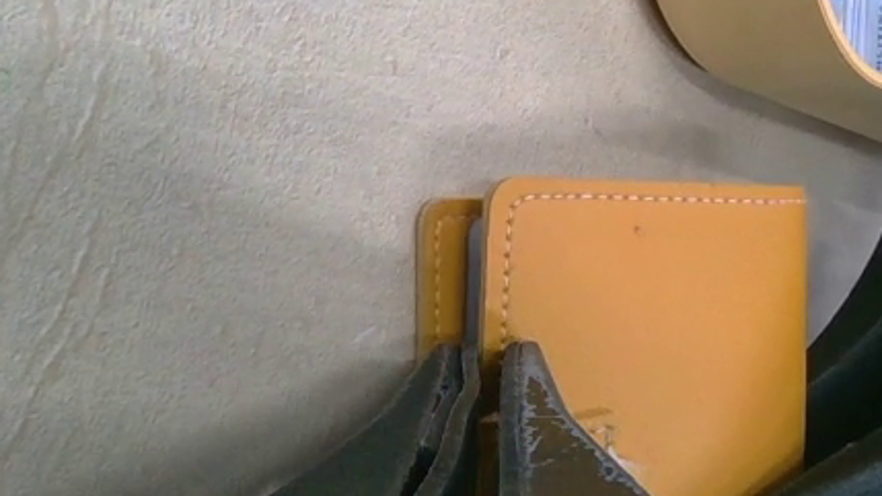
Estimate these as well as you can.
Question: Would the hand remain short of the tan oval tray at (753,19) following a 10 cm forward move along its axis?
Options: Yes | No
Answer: No

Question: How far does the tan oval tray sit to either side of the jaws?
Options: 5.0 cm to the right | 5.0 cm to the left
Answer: 5.0 cm to the right

